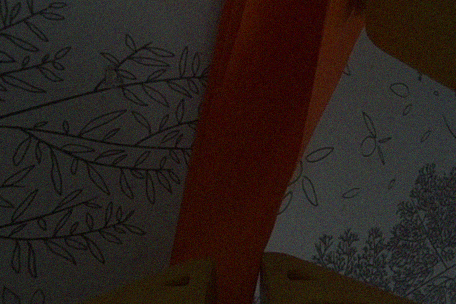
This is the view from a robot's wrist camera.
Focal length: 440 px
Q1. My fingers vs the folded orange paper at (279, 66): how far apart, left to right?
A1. Roughly 1 cm to the right for the folded orange paper at (279, 66).

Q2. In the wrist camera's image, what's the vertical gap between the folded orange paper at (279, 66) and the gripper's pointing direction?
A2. Should be 4 cm up.

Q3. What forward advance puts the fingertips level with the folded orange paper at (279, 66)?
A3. Still 3 cm.

